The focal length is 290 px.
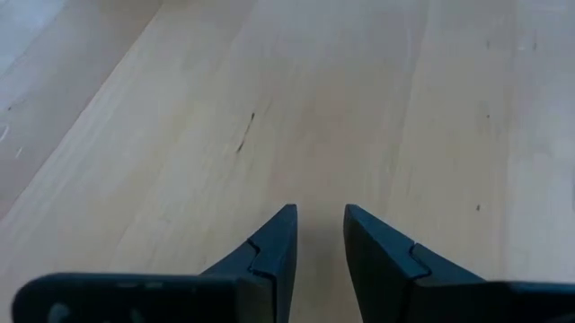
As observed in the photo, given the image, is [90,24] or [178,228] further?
[90,24]

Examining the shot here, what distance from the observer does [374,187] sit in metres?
0.119

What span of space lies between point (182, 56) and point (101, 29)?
0.157ft

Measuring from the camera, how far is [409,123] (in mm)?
132

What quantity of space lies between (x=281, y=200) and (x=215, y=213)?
26mm

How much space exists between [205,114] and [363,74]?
0.078m

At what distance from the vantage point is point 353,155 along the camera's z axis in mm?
125

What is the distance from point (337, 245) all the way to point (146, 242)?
7.1 centimetres

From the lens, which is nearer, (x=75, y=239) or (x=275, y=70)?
(x=75, y=239)

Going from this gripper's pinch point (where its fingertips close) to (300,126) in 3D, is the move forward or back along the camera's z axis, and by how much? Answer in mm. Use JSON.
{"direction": "forward", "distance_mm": 20}

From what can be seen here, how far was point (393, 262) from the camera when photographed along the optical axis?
6.3 centimetres

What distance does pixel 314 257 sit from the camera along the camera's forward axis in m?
0.108

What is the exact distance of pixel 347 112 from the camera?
133 mm

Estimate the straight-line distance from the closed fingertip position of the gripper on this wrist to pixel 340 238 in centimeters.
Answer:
1.3

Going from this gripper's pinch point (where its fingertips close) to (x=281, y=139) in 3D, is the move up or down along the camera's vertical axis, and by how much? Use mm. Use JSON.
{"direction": "up", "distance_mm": 30}

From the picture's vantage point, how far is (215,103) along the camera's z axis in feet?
0.438

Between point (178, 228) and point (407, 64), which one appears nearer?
point (178, 228)

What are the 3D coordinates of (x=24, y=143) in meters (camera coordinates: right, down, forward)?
(-0.113, -0.009, 0.123)

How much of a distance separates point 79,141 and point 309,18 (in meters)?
0.127

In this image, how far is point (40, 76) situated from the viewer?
0.448ft

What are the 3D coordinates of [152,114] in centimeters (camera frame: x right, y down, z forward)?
(-6.2, -2.3, 13.0)

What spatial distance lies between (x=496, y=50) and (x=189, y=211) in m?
0.171

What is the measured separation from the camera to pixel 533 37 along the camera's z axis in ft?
0.510

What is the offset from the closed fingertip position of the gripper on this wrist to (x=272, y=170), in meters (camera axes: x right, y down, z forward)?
(-0.017, -0.017, 0.011)

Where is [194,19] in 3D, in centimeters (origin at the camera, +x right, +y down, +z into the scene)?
(-5.1, -7.8, 15.4)
